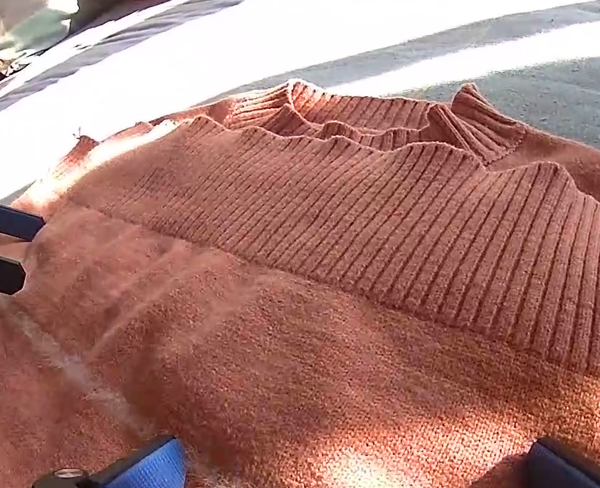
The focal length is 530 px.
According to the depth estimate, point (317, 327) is 18 cm from the camera.
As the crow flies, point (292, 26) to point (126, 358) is 44 cm.
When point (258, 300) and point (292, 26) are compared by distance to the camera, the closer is point (258, 300).
